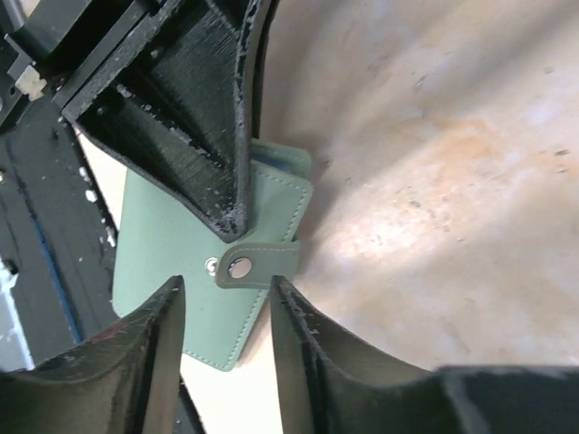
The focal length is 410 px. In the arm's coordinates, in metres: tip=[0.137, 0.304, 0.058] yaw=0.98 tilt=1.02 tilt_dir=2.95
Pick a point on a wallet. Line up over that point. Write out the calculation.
Wallet: at (169, 246)
Where the gripper would land: (263, 278)
Error right in the image: about -0.044 m
Error up in the image: about 0.013 m
Image right, in the arm's axes = (cos(yaw), sin(yaw)) = (cos(0.98), sin(0.98)) = (0.557, 0.830)
Image up, in the arm's axes = (-sin(yaw), cos(yaw)) = (-0.830, 0.557)
Move = error right * image right + error up * image up = -0.044 * (0.557, 0.830) + 0.013 * (-0.830, 0.557) = (-0.035, -0.029) m
Target = tip + move = (0.137, 0.304) + (-0.035, -0.029) = (0.102, 0.275) m
Distance to move = sqrt((-0.035)^2 + (-0.029)^2) = 0.045 m
Already lined up (within 0.02 m)? 0.045 >= 0.02, so no
